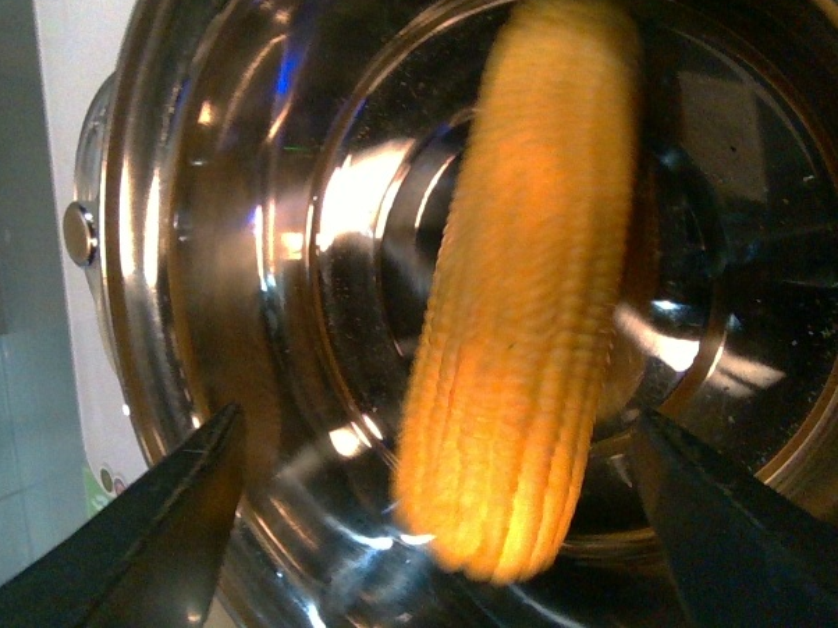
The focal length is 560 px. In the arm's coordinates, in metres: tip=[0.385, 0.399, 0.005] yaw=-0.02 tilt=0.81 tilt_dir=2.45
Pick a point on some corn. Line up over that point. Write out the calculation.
Corn: at (532, 295)
Spot straight below the gripper: (543, 384)
Error right in the image ≈ -0.004 m
Error up in the image ≈ 0.022 m
Image right, in the arm's axes = (cos(yaw), sin(yaw)) = (cos(-0.02), sin(-0.02)) = (1.000, -0.020)
Image up, in the arm's axes = (-sin(yaw), cos(yaw)) = (0.020, 1.000)
Move = error right × image right + error up × image up = -0.004 × (1.000, -0.020) + 0.022 × (0.020, 1.000) = (-0.004, 0.022) m
Target = tip + move = (0.385, 0.399) + (-0.004, 0.022) = (0.381, 0.421) m
Length of the move = √((-0.004)² + 0.022²) = 0.022 m
Lined up to begin with (within 0.02 m)? 0.022 ≥ 0.02, so no
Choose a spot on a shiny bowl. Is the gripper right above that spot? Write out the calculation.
Shiny bowl: at (227, 238)
Spot straight below the gripper: (543, 384)
Error right in the image ≈ -0.135 m
Error up in the image ≈ 0.038 m
Image right, in the arm's axes = (cos(yaw), sin(yaw)) = (cos(-0.02), sin(-0.02)) = (1.000, -0.020)
Image up, in the arm's axes = (-sin(yaw), cos(yaw)) = (0.020, 1.000)
Move = error right × image right + error up × image up = -0.135 × (1.000, -0.020) + 0.038 × (0.020, 1.000) = (-0.134, 0.041) m
Target = tip + move = (0.385, 0.399) + (-0.134, 0.041) = (0.251, 0.440) m
Length of the move = √((-0.134)² + 0.041²) = 0.140 m
Lined up (within 0.02 m)? 0.140 ≥ 0.02, so no
